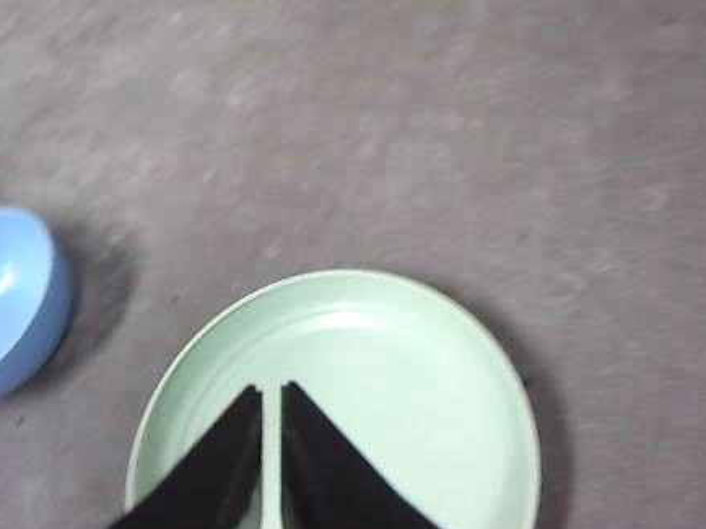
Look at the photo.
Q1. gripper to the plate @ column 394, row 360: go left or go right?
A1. right

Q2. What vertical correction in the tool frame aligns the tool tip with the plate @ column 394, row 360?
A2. 12.7 centimeters down

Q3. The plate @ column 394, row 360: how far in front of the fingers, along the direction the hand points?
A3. 22.6 centimeters

